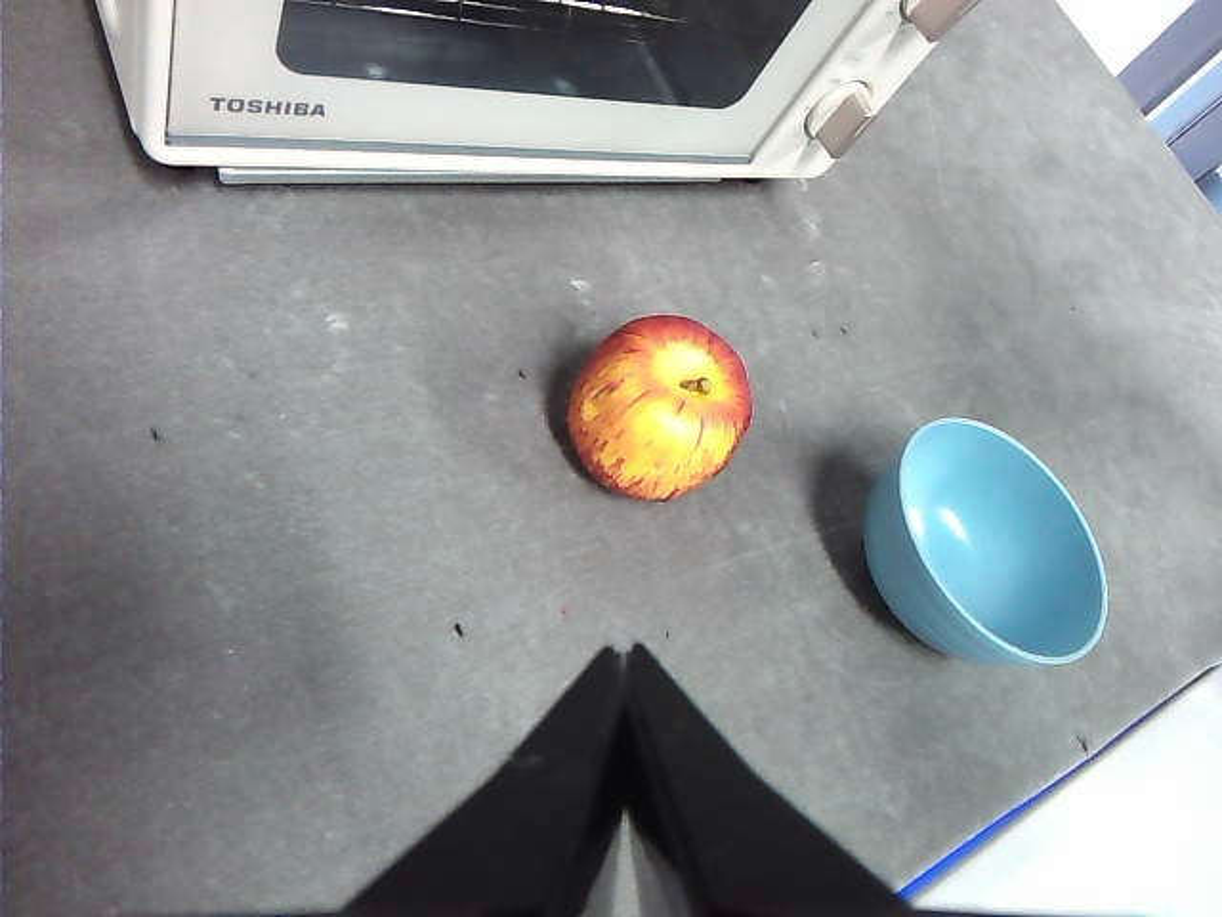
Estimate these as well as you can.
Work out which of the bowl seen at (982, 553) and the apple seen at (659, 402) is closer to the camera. apple
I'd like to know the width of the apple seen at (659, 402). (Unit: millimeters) 69
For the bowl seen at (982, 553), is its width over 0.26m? no
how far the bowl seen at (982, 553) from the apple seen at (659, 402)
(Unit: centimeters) 22.5
